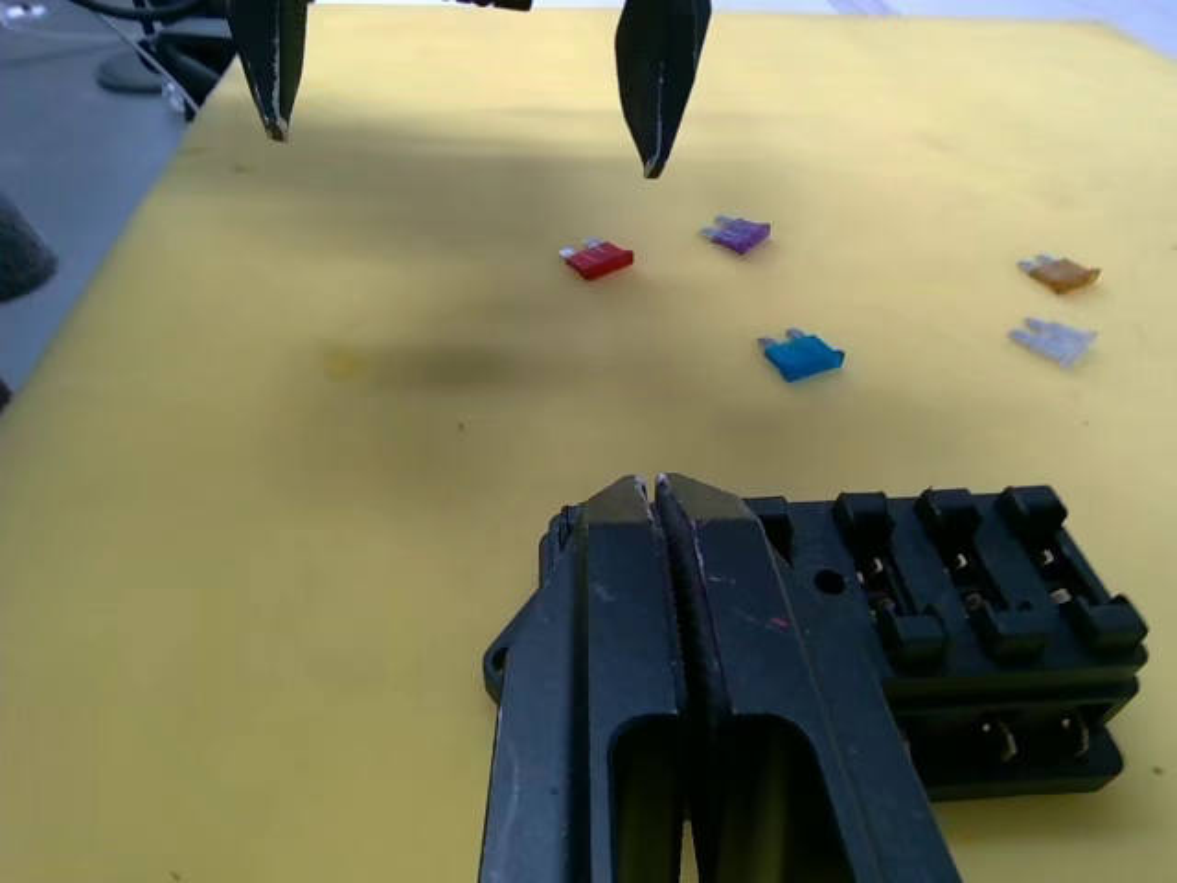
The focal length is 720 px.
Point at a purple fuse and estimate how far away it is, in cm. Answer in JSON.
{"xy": [738, 234], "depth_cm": 24.1}
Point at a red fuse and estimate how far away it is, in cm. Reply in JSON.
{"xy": [598, 258], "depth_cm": 22.4}
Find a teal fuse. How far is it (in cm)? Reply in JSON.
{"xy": [802, 354], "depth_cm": 19.7}
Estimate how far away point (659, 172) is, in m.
0.166
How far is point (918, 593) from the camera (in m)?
0.118
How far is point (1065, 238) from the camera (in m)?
0.258
